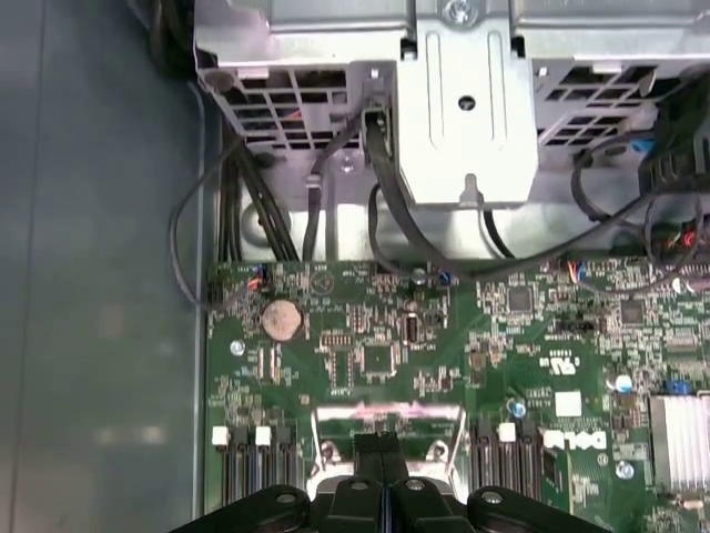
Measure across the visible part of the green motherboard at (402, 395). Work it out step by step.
True size ≈ 24.9 cm
Edge pixels: (206, 395), (702, 395)
Apparent size = 702 − 206 = 496 px
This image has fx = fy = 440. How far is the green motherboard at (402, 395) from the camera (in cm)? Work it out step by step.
Distance from the camera = focal length × true size / apparent size = 440 × 24.9 / 496 = 22.1 cm
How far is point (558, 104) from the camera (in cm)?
19.3
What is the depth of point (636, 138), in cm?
22.0
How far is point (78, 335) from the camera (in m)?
0.13
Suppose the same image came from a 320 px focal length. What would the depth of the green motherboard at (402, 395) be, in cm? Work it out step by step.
Distance from the camera = focal length × true size / apparent size = 320 × 24.9 / 496 = 16.1 cm
